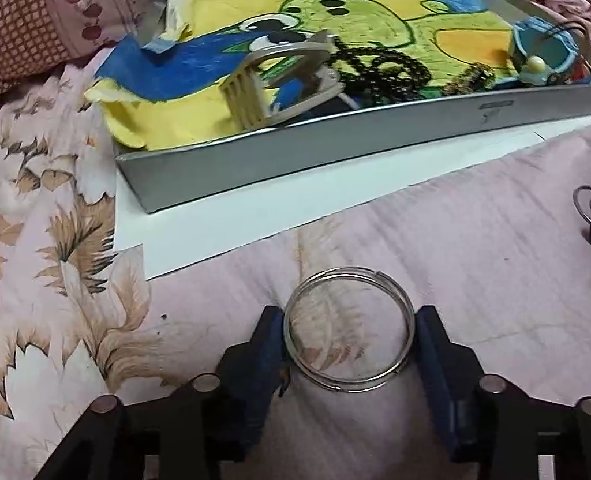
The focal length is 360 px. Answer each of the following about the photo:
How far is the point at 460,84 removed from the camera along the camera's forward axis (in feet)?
0.632

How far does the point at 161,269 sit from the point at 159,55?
0.174m

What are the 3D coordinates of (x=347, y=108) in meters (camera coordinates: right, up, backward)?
(0.022, 0.059, -0.150)

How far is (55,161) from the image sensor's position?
0.527 ft

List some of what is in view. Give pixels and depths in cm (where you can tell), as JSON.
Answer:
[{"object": "bed", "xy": [489, 252], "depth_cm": 12.8}, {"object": "large silver bangle", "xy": [349, 329]}]

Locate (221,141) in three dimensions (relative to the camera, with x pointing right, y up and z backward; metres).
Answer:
(-0.030, 0.039, -0.135)

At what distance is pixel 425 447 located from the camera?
89 mm

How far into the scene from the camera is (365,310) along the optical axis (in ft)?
0.395

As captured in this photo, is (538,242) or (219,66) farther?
(219,66)

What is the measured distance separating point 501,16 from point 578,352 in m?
0.347

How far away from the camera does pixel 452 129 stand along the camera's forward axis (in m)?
0.161

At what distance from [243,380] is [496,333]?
0.286 feet

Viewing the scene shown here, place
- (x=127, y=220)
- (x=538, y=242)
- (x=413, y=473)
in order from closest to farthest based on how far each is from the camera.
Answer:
(x=413, y=473), (x=538, y=242), (x=127, y=220)

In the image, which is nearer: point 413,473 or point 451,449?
point 451,449

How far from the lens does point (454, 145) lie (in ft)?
0.544

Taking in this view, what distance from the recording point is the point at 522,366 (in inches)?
3.92

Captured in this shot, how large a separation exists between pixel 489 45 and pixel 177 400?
12.45 inches

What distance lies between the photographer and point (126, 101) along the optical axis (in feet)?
0.479
